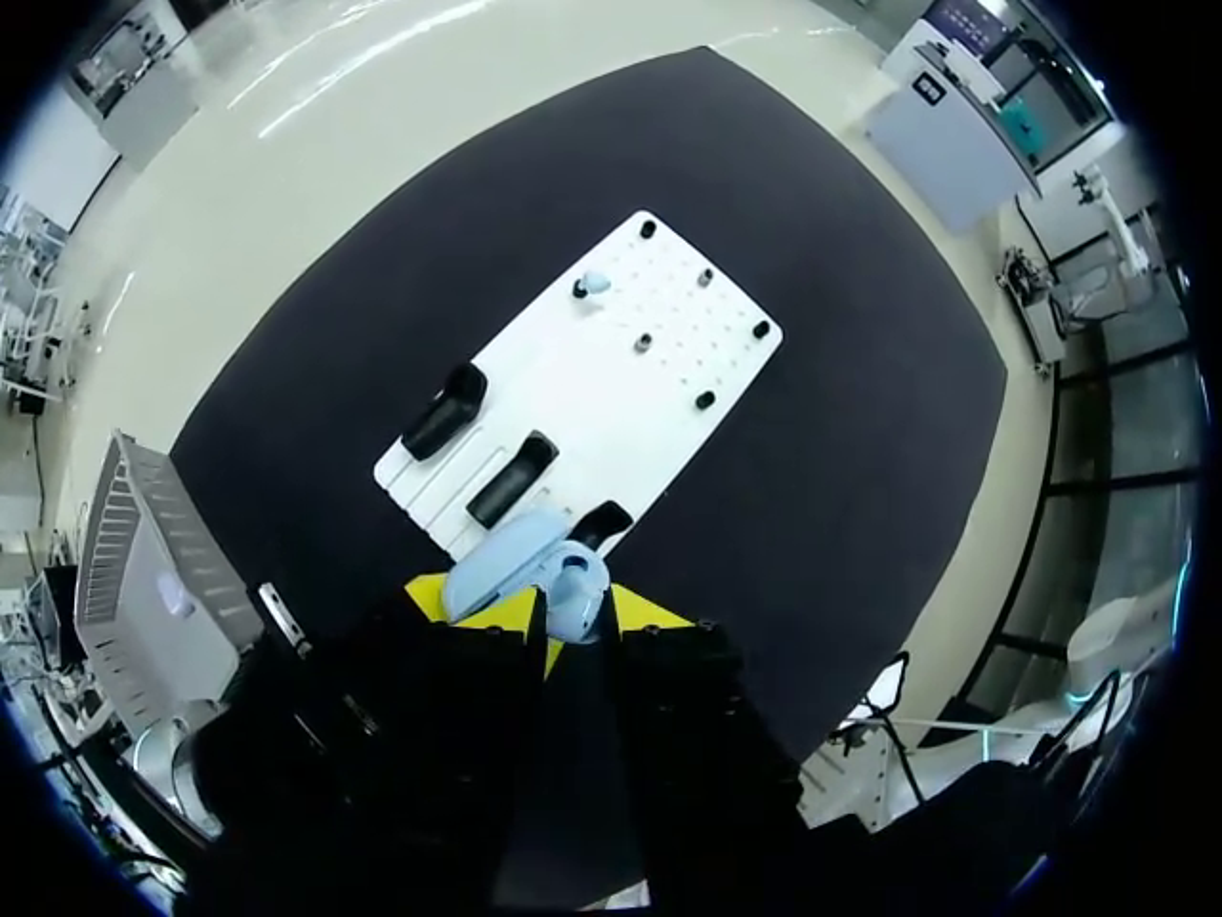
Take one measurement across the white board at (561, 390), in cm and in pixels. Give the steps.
Physical size: about 15.9 cm
Edges: (501, 332), (665, 489)
Size in the image = sqrt((665 - 501)^2 + (489 - 332)^2) = 227 px
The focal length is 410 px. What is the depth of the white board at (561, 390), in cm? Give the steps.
Depth = focal length * physical size / size in the image = 410 * 15.9 / 227 = 28.7 cm
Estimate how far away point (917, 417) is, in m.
0.31
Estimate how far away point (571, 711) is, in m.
0.25
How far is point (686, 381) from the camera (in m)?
0.28
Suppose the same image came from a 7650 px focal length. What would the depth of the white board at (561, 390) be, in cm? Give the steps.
Depth = focal length * physical size / size in the image = 7650 * 15.9 / 227 = 535.8 cm
